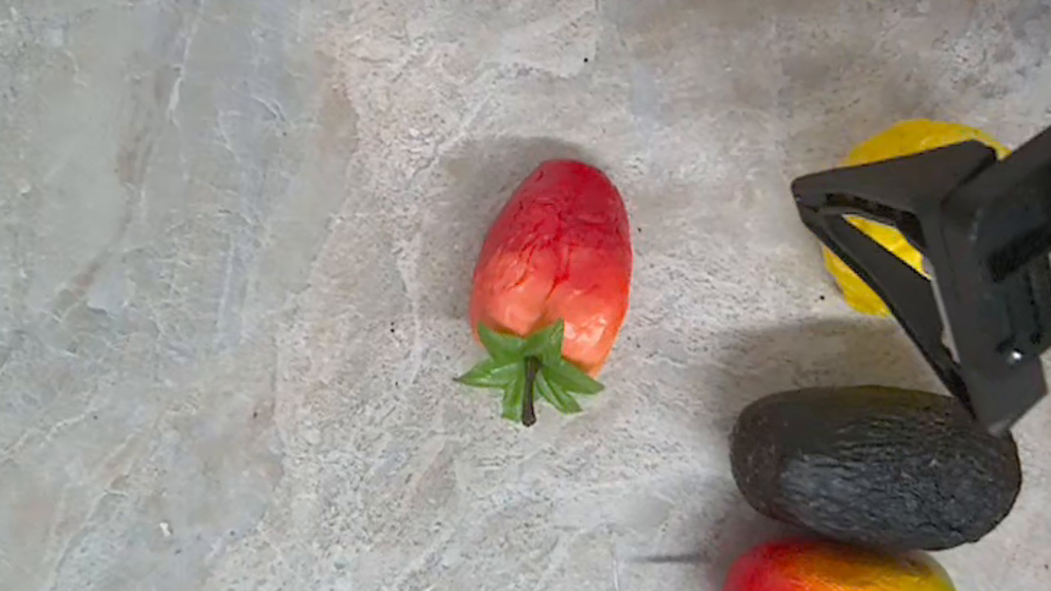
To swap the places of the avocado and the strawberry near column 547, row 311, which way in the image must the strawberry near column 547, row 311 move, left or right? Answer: right
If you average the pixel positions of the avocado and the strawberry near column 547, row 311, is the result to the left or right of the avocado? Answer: left
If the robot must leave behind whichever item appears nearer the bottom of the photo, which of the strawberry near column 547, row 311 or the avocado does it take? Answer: the strawberry
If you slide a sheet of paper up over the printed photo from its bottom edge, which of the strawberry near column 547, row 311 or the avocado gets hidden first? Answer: the avocado
